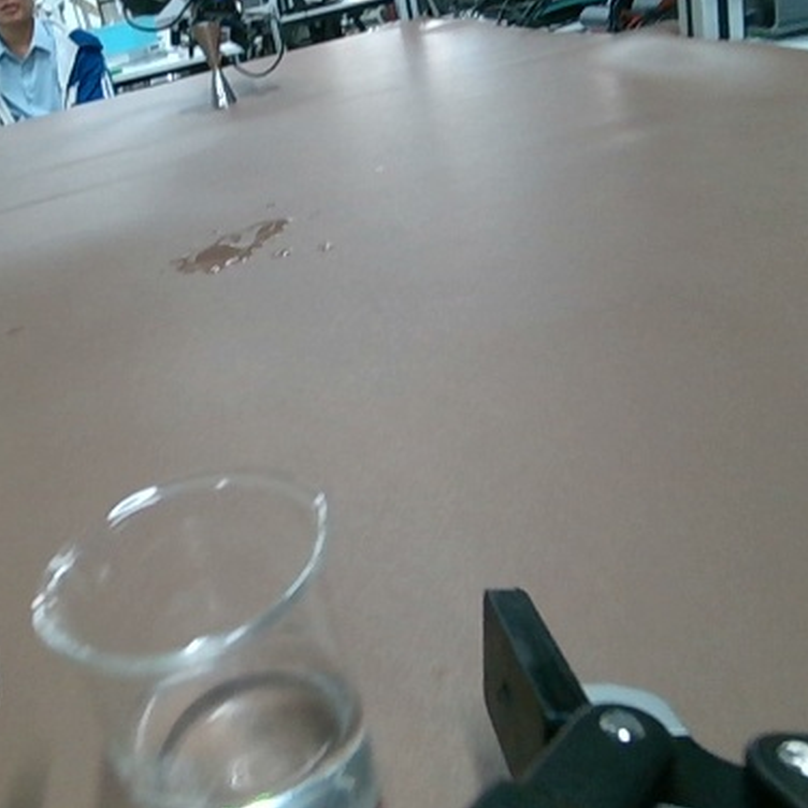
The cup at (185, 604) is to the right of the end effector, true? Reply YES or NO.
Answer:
NO
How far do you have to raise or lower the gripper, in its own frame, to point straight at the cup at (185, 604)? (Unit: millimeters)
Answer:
26 mm down
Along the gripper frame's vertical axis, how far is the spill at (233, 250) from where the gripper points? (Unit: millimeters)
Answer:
48 mm up
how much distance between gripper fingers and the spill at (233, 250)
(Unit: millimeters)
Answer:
354 mm
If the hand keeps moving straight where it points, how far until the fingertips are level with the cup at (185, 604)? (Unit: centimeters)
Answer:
4.9 cm
